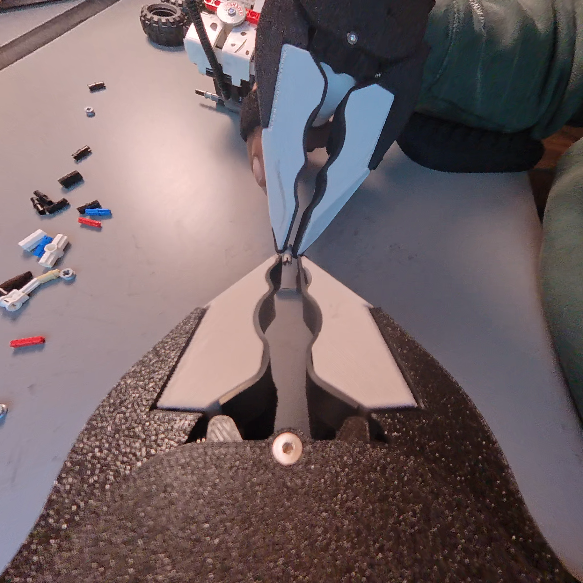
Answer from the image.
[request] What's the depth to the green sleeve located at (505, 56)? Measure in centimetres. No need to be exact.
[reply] 22
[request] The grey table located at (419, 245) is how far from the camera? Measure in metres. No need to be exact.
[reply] 0.23
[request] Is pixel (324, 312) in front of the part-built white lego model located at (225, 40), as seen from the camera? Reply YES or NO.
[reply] YES
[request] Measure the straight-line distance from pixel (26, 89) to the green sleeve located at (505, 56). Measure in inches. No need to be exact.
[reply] 18
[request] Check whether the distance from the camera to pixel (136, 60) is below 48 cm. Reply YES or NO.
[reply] YES
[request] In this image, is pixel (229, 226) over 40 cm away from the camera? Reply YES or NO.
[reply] NO
